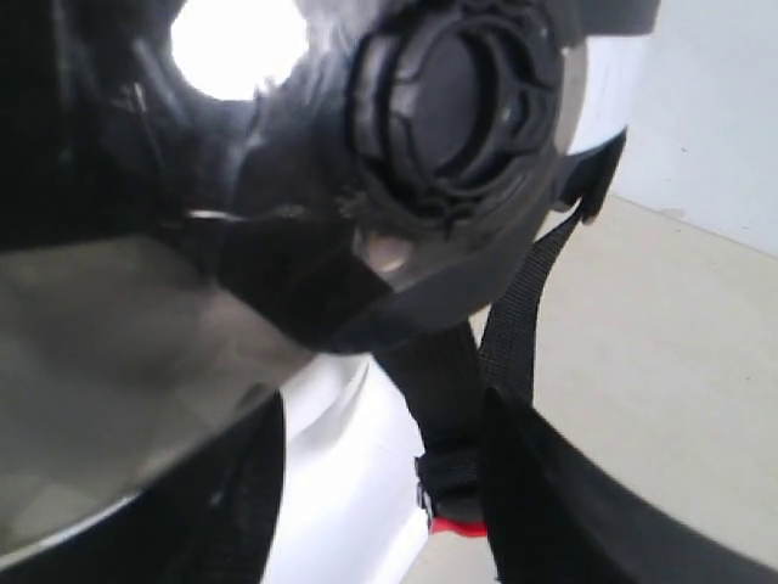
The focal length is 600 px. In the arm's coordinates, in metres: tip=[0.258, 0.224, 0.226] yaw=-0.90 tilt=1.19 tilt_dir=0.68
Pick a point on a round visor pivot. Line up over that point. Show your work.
Round visor pivot: pixel (457, 105)
Spot straight below the gripper: (384, 425)
Error right in the picture ≈ 0.010 m
Error up in the picture ≈ 0.004 m
Picture right, in the arm's axes = (cos(yaw), sin(yaw)) = (cos(-0.90), sin(-0.90)) = (0.622, -0.783)
Picture up, in the arm's axes = (-sin(yaw), cos(yaw)) = (0.783, 0.622)
Move = error right × picture right + error up × picture up = 0.010 × (0.622, -0.783) + 0.004 × (0.783, 0.622) = (0.009, -0.005) m
Target = tip + move = (0.258, 0.224) + (0.009, -0.005) = (0.267, 0.219) m
Distance to move = √(0.009² + (-0.005)²) = 0.010 m
Lined up to begin with (within 0.02 m)? 0.010 < 0.02, so yes
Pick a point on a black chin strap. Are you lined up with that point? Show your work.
Black chin strap: pixel (444, 391)
Spot straight below the gripper: (384, 425)
Error right in the picture ≈ 0.014 m
Error up in the picture ≈ 0.019 m
Picture right, in the arm's axes = (cos(yaw), sin(yaw)) = (cos(-0.90), sin(-0.90)) = (0.622, -0.783)
Picture up, in the arm's axes = (-sin(yaw), cos(yaw)) = (0.783, 0.622)
Move = error right × picture right + error up × picture up = 0.014 × (0.622, -0.783) + 0.019 × (0.783, 0.622) = (0.024, 0.001) m
Target = tip + move = (0.258, 0.224) + (0.024, 0.001) = (0.282, 0.225) m
Distance to move = √(0.024² + 0.001²) = 0.024 m
Lined up (within 0.02 m)? 0.024 ≥ 0.02, so no
